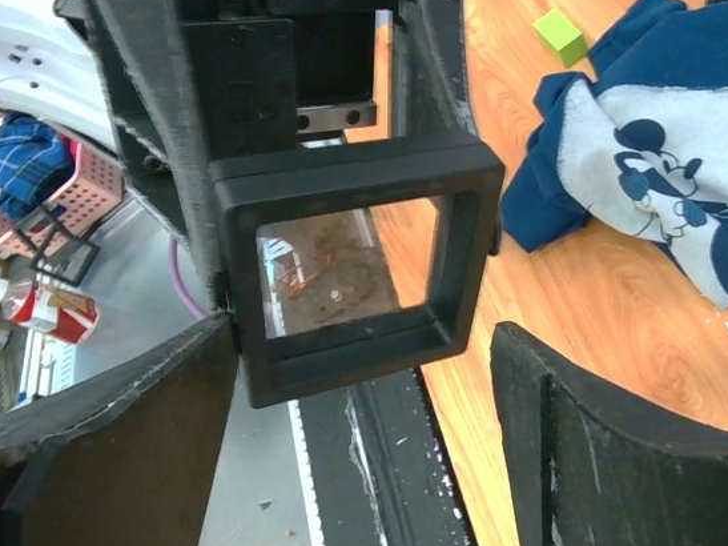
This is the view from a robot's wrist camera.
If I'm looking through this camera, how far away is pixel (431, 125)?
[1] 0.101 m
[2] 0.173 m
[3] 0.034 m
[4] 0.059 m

2

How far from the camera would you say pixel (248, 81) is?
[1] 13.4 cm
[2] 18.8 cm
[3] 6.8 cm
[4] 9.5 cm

2

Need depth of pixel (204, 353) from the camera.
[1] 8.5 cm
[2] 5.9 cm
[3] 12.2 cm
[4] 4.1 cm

3

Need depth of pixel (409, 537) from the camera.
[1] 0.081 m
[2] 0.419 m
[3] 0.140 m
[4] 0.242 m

2

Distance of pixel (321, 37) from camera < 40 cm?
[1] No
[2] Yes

2

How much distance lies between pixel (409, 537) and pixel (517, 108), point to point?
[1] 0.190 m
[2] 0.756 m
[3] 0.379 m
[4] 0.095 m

3

